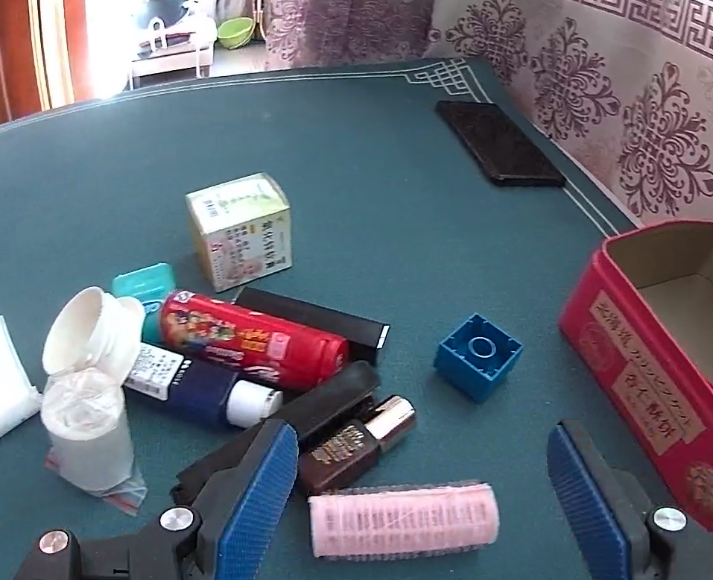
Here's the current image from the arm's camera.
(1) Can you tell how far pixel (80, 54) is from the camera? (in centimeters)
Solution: It's roughly 165.9 centimeters from the lens.
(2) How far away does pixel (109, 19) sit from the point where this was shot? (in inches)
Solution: It's 81.6 inches away.
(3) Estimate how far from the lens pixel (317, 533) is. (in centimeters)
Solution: It's 14.7 centimeters away.
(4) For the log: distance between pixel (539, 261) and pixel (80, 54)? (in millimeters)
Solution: I get 2268 millimeters.
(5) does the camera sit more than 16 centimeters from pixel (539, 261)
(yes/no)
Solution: yes
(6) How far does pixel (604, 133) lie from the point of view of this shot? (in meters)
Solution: 0.399 meters from the camera.
